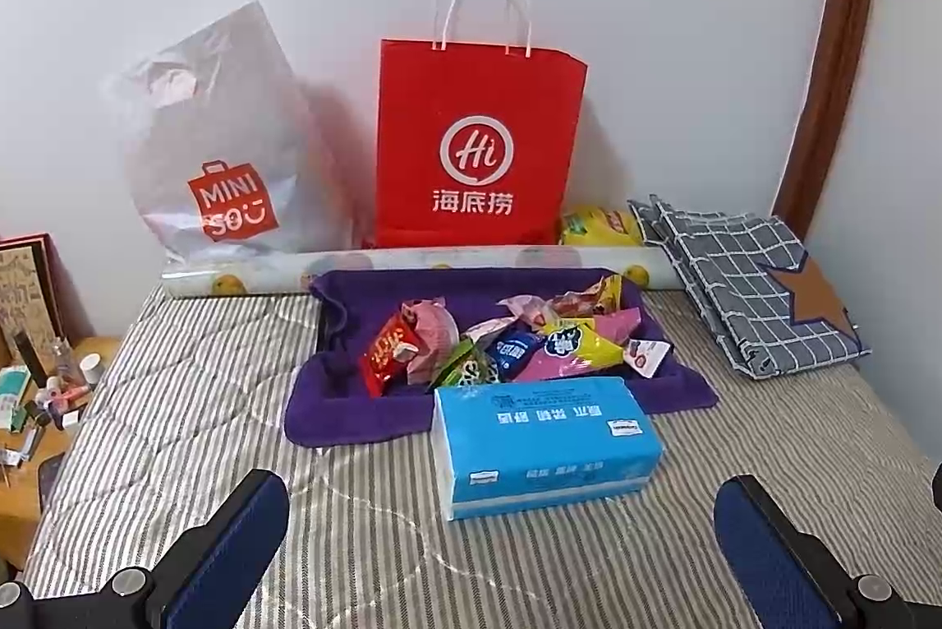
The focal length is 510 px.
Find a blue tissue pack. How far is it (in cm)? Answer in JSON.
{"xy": [549, 441], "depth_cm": 34.3}
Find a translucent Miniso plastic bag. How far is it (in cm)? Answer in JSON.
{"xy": [229, 170], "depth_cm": 46.6}
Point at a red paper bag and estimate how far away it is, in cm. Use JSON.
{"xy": [475, 126], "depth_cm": 54.0}
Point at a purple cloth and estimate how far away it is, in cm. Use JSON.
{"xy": [329, 408], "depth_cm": 37.5}
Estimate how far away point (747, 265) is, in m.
0.663
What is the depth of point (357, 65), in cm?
56.4
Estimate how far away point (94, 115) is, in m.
0.492
